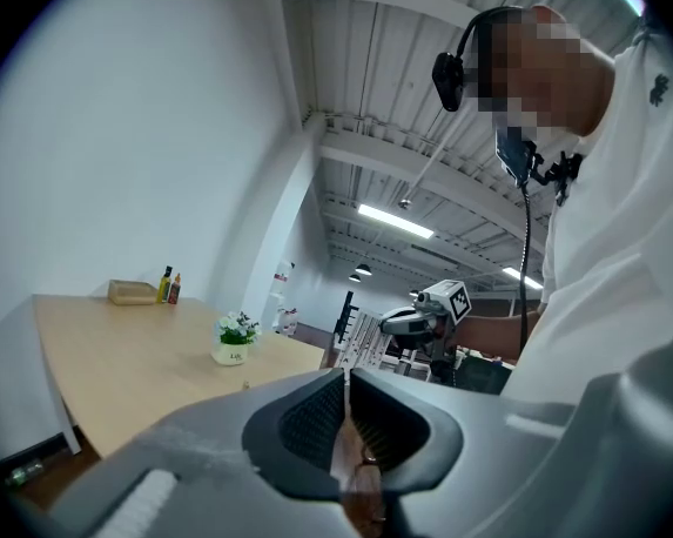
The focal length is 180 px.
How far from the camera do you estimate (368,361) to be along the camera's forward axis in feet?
0.992

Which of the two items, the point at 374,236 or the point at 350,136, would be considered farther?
the point at 374,236

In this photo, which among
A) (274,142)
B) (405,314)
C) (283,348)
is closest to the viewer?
(405,314)

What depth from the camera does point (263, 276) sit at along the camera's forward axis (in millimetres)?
1682

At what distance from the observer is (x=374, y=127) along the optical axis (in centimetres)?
172.9

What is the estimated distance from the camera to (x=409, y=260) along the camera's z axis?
14.613ft

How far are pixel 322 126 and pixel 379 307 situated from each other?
13.015ft

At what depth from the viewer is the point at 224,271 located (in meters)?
1.437

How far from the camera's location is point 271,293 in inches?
87.75

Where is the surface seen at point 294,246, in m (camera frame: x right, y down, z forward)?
(-0.732, -0.399, 3.031)

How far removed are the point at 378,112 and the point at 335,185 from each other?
1623 millimetres

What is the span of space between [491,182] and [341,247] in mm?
3452

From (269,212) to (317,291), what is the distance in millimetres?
3143

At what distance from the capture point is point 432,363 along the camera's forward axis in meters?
0.328

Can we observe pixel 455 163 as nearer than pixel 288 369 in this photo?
No

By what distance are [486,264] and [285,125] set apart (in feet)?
15.570

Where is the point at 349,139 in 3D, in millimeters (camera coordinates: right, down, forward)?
(143, -1539, 1844)

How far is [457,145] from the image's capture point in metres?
1.502

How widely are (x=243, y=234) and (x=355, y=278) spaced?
325.0cm

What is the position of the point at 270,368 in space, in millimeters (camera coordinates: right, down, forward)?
(-257, 383, 611)

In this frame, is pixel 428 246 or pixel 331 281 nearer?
pixel 428 246

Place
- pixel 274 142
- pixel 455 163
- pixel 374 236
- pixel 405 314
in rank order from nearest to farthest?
1. pixel 405 314
2. pixel 274 142
3. pixel 455 163
4. pixel 374 236

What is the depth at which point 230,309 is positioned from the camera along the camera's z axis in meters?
1.404
